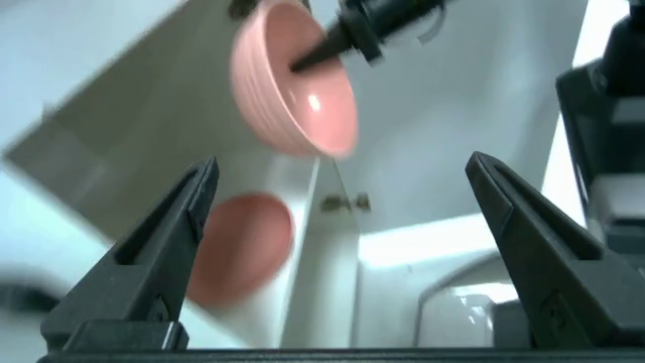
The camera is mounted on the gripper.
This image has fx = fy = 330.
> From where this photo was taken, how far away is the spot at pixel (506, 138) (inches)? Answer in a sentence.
Looking through the camera, the spot at pixel (506, 138) is about 23.8 inches away.
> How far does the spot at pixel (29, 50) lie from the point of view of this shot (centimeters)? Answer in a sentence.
The spot at pixel (29, 50) sits 13.6 centimeters from the camera.
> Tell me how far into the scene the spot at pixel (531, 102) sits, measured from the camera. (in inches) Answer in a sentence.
Relative to the camera, the spot at pixel (531, 102) sits at a depth of 21.6 inches.
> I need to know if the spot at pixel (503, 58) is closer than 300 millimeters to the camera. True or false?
false
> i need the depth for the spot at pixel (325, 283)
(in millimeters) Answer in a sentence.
Relative to the camera, the spot at pixel (325, 283) sits at a depth of 701 millimeters.
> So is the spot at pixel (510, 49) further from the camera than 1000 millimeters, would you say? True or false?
false
